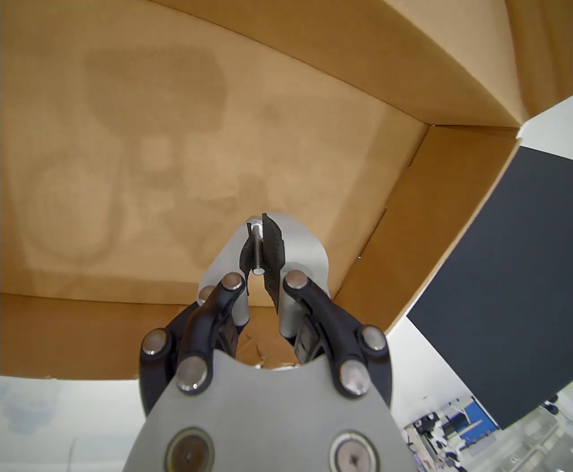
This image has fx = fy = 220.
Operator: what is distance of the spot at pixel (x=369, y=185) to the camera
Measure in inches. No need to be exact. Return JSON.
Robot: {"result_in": 7}
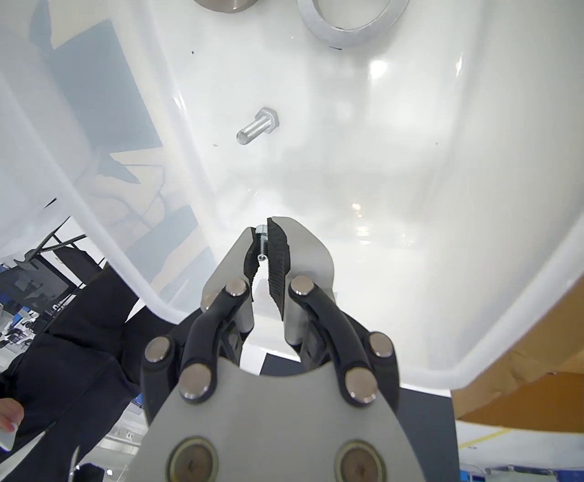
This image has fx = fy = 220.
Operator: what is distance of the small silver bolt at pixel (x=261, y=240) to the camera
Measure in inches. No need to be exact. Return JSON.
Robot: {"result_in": 5}
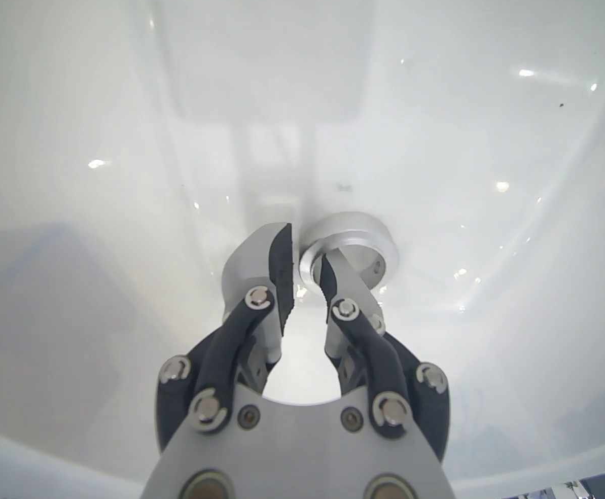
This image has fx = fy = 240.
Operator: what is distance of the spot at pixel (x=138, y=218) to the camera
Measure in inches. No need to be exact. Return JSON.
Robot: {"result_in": 4}
